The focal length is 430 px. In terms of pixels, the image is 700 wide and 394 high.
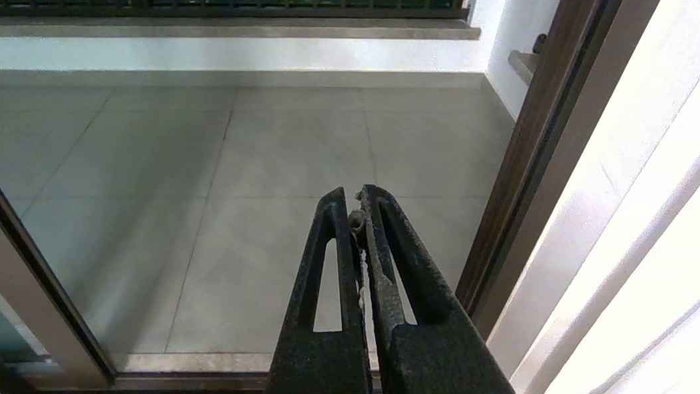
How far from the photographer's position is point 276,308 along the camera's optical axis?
3.623 feet

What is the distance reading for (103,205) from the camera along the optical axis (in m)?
1.327

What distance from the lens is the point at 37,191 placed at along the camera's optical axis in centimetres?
136.3

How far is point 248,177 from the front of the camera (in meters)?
1.421

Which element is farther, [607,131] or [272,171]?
[272,171]

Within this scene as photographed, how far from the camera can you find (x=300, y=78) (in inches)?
73.24

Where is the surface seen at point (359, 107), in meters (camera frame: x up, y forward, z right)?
(0.352, 1.713, 0.034)

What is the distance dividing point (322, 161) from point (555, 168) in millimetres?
982

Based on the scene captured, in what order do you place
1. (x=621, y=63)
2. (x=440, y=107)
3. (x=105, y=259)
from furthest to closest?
(x=440, y=107), (x=105, y=259), (x=621, y=63)

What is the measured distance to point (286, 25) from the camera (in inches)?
77.28

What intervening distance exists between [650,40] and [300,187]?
106.0cm

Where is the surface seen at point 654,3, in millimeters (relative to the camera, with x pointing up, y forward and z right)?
(181, 424, 283)

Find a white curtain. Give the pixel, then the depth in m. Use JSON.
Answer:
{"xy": [660, 237], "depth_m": 0.493}

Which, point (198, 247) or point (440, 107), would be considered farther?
point (440, 107)

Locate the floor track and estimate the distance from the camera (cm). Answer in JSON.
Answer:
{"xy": [172, 384], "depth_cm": 93.4}

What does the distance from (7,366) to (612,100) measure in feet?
4.234

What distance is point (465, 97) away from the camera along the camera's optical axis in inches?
69.73

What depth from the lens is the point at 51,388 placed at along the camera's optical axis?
99.2cm

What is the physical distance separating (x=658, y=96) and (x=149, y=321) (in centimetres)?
111.9
